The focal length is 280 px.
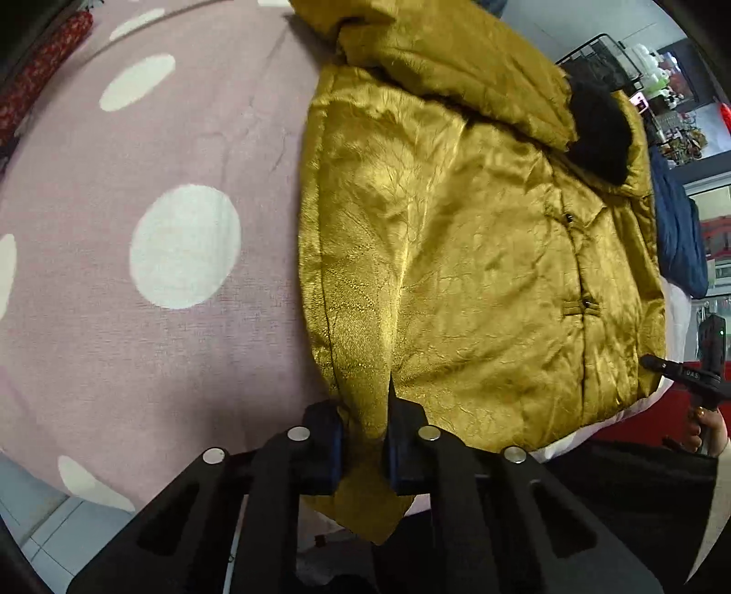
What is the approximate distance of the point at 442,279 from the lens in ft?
0.570

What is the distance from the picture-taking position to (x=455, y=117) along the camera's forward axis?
0.186m

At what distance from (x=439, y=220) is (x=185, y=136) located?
0.187 meters

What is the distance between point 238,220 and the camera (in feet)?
0.476

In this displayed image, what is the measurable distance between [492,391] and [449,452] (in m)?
0.127

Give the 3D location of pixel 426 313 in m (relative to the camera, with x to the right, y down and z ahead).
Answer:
(0.037, 0.005, 0.169)

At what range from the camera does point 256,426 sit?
0.451 ft

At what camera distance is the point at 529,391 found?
18.6cm

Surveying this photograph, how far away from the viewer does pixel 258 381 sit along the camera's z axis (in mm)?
141

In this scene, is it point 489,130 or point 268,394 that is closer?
point 268,394

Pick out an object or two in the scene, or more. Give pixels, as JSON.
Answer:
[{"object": "gold jacket", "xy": [480, 255]}, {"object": "sleeve", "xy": [452, 63]}]

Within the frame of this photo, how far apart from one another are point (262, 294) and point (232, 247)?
32 mm

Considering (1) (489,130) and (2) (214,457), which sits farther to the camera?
(1) (489,130)

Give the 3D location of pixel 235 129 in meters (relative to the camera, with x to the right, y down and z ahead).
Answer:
(-0.088, -0.119, 0.147)

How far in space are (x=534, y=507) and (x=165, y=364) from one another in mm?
173

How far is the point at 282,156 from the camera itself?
155mm

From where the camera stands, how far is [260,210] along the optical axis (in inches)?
5.88
